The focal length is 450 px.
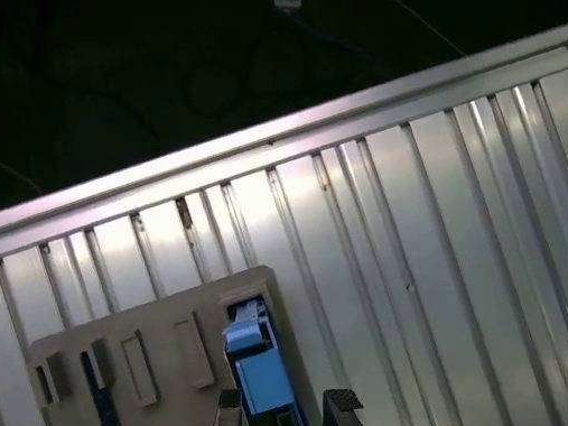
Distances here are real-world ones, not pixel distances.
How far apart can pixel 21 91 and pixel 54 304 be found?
1071 millimetres

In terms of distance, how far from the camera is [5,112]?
1.179 meters

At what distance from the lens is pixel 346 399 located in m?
0.146

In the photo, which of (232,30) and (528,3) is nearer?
(232,30)

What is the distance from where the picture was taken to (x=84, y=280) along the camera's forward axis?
0.353 m

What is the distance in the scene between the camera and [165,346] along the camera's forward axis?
1.126 feet

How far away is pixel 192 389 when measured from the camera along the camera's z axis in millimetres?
342

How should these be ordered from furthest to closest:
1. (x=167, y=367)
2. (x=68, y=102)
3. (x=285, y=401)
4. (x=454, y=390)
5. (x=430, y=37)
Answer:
(x=430, y=37)
(x=68, y=102)
(x=454, y=390)
(x=167, y=367)
(x=285, y=401)

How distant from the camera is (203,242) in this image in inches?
14.31

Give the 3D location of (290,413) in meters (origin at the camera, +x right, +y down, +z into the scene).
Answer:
(0.003, 0.095, 0.206)

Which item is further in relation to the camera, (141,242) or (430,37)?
(430,37)

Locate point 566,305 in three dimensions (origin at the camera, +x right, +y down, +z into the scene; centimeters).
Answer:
(23.8, 7.8, 38.2)

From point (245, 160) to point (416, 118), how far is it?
0.486 feet

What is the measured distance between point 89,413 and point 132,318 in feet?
0.273

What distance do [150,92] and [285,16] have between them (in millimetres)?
423

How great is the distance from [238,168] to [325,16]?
102.8 centimetres

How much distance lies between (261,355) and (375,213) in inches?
8.04

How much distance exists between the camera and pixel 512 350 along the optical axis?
37.3cm

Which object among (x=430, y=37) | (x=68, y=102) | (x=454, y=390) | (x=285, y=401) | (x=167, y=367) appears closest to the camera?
(x=285, y=401)

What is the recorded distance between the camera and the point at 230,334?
0.205 meters

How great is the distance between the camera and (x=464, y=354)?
37.0cm

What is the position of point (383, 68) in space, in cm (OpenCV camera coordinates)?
(27.1, -39.3, 125.6)

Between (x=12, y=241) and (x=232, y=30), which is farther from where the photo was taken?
(x=232, y=30)
